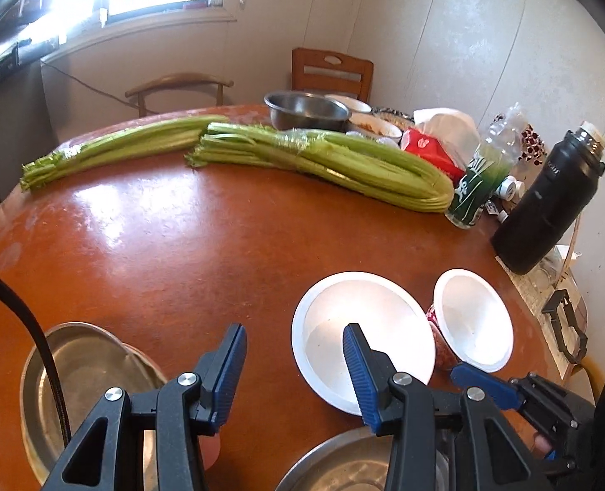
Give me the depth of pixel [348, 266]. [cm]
27.3 cm
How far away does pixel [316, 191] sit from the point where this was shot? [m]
0.352 m
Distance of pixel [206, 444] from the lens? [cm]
11.6 cm
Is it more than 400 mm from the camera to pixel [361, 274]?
No
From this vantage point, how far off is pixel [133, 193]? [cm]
29.1 cm
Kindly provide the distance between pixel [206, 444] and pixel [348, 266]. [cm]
21.6 cm
